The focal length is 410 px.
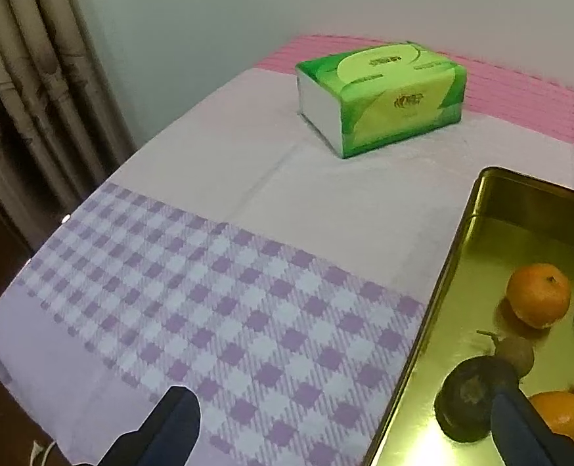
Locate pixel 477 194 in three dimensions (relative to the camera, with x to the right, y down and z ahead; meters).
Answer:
(0.133, -0.030, 0.265)

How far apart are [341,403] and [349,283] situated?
8.8 cm

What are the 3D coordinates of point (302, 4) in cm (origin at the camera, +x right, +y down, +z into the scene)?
(1.4, -40.7, 64.0)

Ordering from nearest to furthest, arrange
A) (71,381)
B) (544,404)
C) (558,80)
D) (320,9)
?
(544,404) → (71,381) → (558,80) → (320,9)

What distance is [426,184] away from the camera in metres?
0.34

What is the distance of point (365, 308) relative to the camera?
0.875ft

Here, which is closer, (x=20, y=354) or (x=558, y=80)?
(x=20, y=354)

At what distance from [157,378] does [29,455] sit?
0.85 metres

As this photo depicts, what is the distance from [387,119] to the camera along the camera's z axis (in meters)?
0.37

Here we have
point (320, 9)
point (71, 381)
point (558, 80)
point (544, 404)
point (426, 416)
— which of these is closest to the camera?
point (544, 404)

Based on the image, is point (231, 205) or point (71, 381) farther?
point (231, 205)

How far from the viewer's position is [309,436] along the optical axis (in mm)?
215

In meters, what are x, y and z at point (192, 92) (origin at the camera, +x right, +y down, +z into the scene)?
(-0.251, -0.366, 0.995)

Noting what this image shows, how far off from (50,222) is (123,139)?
365 millimetres

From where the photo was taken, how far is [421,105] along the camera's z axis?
36.9 centimetres

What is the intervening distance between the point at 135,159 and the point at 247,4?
1.475 ft

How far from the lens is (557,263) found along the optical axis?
25.7 cm

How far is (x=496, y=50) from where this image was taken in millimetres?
488

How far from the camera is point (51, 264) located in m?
0.36

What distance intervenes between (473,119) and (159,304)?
0.37m

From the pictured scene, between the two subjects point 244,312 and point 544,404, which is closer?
point 544,404

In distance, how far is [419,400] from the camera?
21.3 cm

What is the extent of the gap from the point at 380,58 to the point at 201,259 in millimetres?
264
